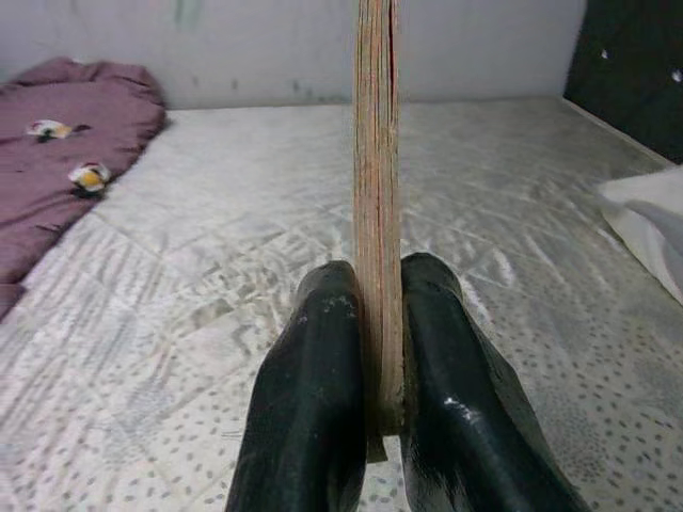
shallower of the spot at [67, 390] and the spot at [413, 378] = The spot at [413, 378].
the spot at [151, 161] depth estimate = 101.8 centimetres.
depth at the spot at [332, 332] = 6.7 centimetres.
the spot at [617, 256]/the spot at [534, 360] closer to camera = The spot at [534, 360].
depth to the spot at [217, 205] = 84.5 centimetres.
the spot at [217, 205] → the spot at [534, 360] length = 61.5 centimetres.
